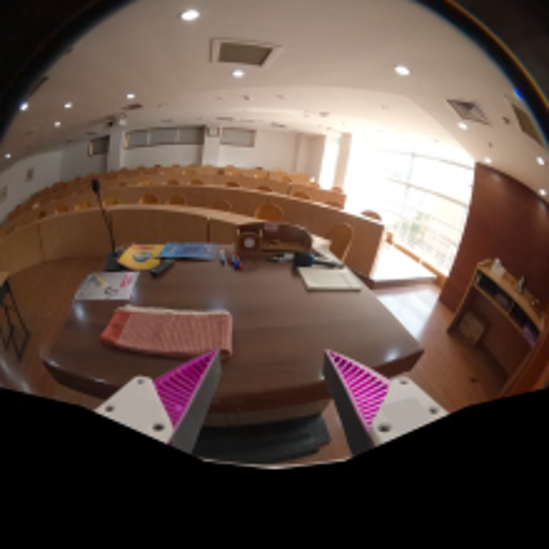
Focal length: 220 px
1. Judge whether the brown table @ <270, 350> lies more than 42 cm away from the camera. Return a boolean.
True
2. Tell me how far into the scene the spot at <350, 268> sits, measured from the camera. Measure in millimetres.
Depth: 3153 mm.
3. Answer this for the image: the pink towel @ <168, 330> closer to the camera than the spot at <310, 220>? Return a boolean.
True
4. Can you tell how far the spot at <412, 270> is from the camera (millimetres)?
About 3594 mm.
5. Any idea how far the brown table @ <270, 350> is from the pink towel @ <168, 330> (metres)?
Best guess: 0.286 m.
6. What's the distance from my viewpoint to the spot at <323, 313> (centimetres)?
Its depth is about 73.7 cm.
